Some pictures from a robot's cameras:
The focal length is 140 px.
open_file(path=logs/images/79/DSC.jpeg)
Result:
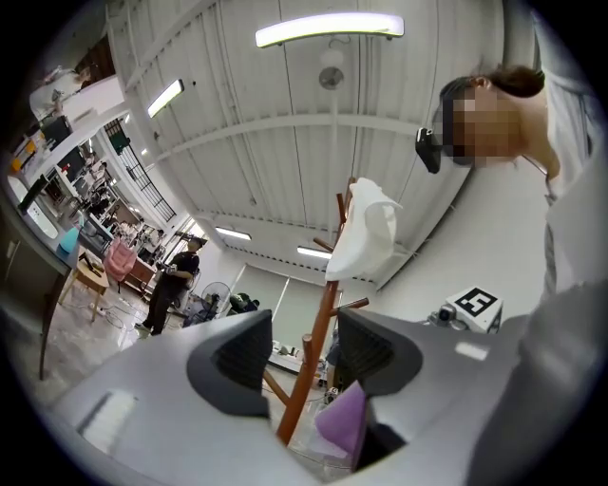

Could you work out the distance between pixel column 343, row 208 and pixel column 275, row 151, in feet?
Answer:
5.8ft.
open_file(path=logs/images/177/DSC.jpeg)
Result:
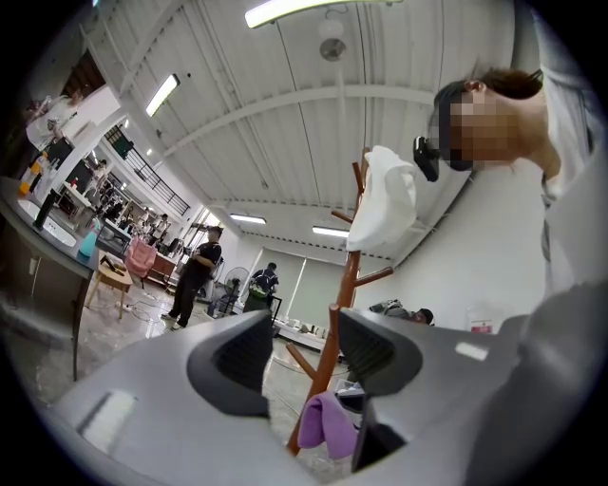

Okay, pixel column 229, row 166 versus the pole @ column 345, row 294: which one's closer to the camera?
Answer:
The pole @ column 345, row 294.
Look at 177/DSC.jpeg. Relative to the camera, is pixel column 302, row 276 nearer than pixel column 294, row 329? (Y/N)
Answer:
N.
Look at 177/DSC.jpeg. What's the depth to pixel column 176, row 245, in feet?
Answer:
17.0ft.
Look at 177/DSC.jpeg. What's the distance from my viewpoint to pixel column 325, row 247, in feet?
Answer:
14.0ft.
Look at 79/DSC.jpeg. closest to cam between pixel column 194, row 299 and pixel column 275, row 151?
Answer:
Pixel column 275, row 151.
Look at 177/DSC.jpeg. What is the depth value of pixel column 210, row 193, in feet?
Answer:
11.3ft.
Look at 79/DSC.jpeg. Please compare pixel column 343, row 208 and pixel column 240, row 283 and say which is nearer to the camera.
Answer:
Pixel column 343, row 208.
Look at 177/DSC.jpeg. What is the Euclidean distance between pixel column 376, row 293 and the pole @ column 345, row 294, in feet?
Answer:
12.9ft.
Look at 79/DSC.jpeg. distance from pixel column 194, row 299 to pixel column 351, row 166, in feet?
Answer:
16.2ft.
